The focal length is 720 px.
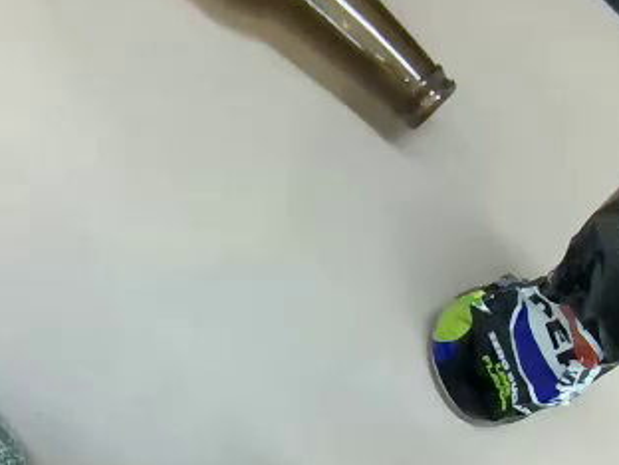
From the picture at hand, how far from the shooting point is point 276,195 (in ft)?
0.920

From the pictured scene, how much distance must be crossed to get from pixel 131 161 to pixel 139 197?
1.5 centimetres

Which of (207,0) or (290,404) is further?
(207,0)

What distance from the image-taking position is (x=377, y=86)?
0.287 metres

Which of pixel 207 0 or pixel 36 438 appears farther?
pixel 207 0

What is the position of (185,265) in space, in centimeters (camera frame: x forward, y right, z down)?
(26.2, -4.5, 1.2)

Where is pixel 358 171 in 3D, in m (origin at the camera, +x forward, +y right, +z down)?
(0.294, 0.020, -0.025)

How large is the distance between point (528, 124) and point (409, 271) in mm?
101

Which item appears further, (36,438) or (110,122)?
(110,122)

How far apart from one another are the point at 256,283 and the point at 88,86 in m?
0.101

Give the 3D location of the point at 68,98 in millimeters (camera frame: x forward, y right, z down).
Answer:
(266, -91, -54)

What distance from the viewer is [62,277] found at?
0.810 feet

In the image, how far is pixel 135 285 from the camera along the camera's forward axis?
25.4cm

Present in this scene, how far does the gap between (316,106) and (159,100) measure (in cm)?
6.4

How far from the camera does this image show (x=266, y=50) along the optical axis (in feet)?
0.975

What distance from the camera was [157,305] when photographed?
0.836 ft

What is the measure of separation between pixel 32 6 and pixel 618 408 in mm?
308

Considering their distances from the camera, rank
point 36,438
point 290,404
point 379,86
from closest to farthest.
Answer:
point 36,438, point 290,404, point 379,86

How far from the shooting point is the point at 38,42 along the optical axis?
0.881ft

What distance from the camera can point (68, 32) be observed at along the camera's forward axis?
27.4 cm

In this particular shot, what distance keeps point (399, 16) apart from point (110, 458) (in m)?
0.228

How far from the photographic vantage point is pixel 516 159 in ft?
1.055

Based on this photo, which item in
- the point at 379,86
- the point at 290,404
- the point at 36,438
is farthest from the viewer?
the point at 379,86
